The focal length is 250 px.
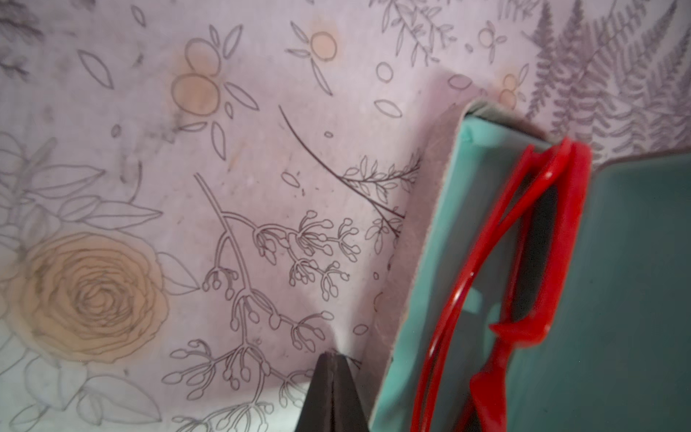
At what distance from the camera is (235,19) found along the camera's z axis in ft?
0.243

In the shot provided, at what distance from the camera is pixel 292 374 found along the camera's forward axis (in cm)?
9.3

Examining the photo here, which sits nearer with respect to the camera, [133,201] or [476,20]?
[133,201]

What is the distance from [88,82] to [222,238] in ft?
0.173

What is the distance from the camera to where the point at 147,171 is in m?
0.072

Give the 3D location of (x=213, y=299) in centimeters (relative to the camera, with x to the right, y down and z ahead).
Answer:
(-4.5, 2.7, 8.2)

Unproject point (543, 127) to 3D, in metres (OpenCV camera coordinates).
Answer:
(0.088, -0.037, 0.113)

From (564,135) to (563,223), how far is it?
0.070 m

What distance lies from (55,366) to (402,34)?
151 mm

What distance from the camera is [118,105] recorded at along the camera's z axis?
68 mm

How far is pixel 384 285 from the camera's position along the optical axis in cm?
10.0

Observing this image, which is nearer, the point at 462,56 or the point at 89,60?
the point at 89,60

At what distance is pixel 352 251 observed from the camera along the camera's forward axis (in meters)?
0.094

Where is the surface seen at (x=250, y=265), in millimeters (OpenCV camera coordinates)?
(-33, 16, 84)

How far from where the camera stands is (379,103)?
0.090 metres

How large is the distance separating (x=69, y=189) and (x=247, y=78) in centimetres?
5.8

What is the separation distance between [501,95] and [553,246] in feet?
0.209

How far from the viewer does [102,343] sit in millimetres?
74

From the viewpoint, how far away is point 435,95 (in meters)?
0.096

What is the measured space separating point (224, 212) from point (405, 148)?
6.9 centimetres

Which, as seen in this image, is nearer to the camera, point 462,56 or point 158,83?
point 158,83
